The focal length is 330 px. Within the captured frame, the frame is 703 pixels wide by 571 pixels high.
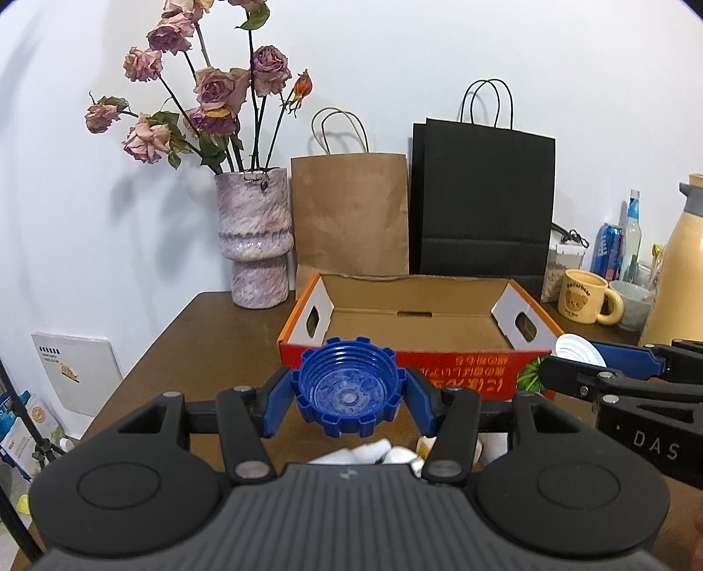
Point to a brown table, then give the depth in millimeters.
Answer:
(211,334), 488 millimeters

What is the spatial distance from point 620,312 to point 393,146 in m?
0.537

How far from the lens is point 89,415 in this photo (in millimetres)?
831

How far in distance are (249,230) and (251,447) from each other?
0.477 meters

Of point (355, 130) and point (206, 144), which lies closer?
point (206, 144)

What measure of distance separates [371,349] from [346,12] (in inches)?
25.83

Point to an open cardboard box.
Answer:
(417, 316)

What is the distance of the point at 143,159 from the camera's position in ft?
1.225

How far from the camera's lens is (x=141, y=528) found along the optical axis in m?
0.035

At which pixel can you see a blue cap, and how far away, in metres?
[349, 387], 0.151 metres

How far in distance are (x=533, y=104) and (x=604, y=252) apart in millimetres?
395

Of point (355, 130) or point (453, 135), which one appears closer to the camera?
point (453, 135)

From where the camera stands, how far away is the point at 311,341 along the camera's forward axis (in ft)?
1.365

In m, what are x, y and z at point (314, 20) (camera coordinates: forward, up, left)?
(0.474, 0.533, 0.069)

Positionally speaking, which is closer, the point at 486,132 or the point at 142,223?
the point at 486,132

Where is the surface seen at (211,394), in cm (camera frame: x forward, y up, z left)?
(35.6, -12.1, 16.7)

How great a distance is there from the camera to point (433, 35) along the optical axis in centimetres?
48.6

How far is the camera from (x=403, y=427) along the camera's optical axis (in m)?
0.313

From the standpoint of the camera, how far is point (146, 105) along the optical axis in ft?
1.707

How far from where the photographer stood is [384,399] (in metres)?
0.145
